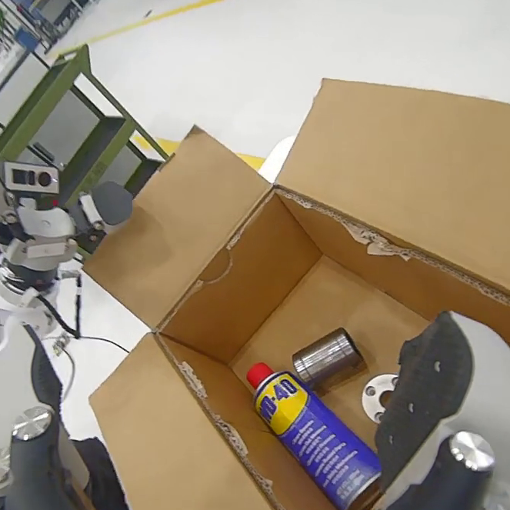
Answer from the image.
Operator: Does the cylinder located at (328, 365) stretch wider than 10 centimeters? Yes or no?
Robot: no
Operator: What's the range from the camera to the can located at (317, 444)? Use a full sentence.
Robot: The can located at (317, 444) sits 38.0 centimeters from the camera.
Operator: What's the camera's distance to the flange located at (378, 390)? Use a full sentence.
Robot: In camera coordinates, the flange located at (378, 390) has a depth of 40.3 centimeters.
